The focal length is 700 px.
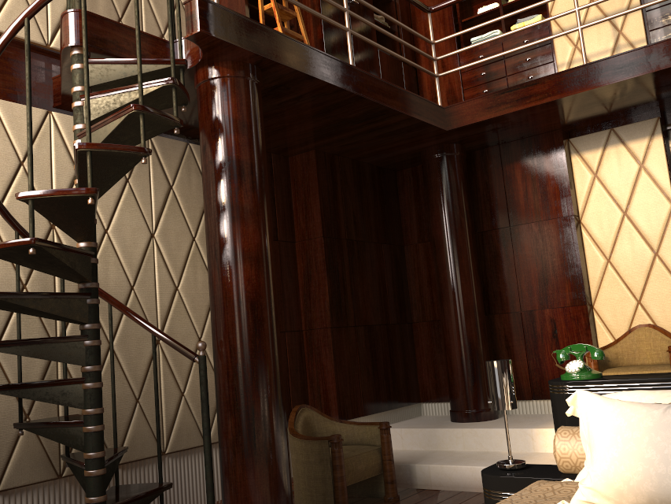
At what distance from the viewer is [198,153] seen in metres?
4.22

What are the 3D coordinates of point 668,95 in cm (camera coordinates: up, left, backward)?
(97, -206, -432)

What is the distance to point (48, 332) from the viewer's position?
10.8ft

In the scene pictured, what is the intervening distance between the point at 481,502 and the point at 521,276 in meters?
1.79

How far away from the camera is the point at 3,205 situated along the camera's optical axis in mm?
3004

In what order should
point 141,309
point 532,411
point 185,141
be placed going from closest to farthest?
point 141,309 < point 185,141 < point 532,411

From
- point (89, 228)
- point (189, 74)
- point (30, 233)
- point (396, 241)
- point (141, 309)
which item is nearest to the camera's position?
point (30, 233)

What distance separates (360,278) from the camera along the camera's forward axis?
4981mm

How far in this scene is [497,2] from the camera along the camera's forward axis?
18.6 feet

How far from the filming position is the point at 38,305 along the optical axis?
8.62ft

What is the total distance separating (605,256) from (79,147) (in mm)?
3553

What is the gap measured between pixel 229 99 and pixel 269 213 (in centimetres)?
55

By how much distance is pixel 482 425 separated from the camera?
14.8 feet

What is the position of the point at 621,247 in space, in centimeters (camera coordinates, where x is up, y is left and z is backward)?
(3, -189, -464)

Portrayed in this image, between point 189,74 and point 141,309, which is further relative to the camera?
point 141,309

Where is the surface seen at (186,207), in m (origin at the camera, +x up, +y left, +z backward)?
(0.26, 0.87, -4.08)

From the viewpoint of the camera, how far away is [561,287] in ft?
15.7

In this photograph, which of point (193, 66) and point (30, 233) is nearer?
point (30, 233)

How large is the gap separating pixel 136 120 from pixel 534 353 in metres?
3.29

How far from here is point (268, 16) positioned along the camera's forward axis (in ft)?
15.2

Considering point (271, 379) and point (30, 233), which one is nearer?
point (30, 233)

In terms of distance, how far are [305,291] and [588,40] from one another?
2618 mm

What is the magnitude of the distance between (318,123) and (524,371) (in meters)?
2.25
